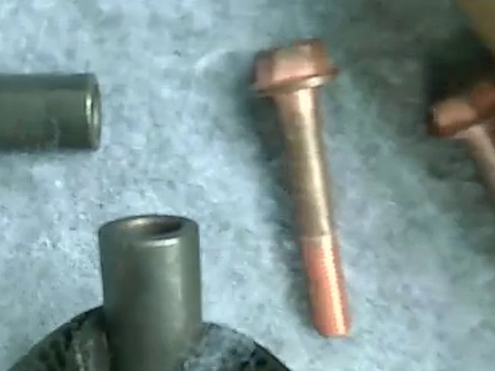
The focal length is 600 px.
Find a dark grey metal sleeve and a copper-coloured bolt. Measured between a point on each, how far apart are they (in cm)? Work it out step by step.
Dark grey metal sleeve: pixel (149, 252), depth ≈ 10.6 cm
Copper-coloured bolt: pixel (293, 71), depth ≈ 13.2 cm
Gap across the image ≈ 4.8 cm
Depth gap = 13.2 − 10.6 = 2.6 cm
Distance = √(gap across the image² + depth gap²) = √(4.8² + 2.6²) = 5.5 cm
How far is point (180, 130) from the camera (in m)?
0.150
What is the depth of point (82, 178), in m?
0.153
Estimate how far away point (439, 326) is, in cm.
16.4
